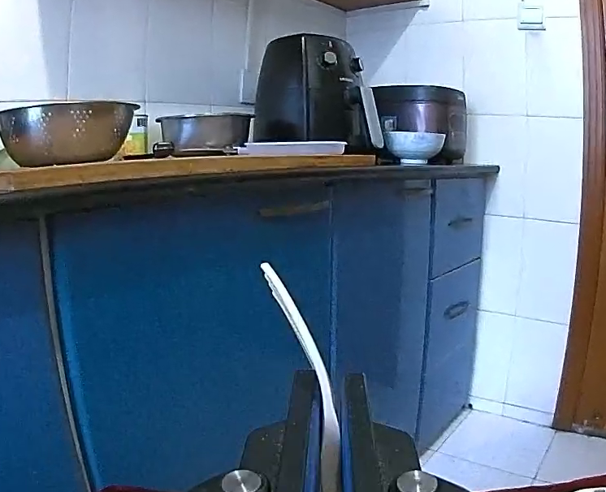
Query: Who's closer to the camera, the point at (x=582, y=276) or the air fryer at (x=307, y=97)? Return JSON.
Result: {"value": "air fryer at (x=307, y=97)"}
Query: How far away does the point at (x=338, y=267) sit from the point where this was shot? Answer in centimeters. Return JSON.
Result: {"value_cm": 83.8}
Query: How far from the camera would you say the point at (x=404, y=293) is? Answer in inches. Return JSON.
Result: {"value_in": 41.2}
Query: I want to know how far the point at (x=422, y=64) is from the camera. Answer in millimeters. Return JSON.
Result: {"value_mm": 1488}
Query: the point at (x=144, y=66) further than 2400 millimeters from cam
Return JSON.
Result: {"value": false}
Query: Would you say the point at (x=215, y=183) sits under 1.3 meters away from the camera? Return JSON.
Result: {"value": true}
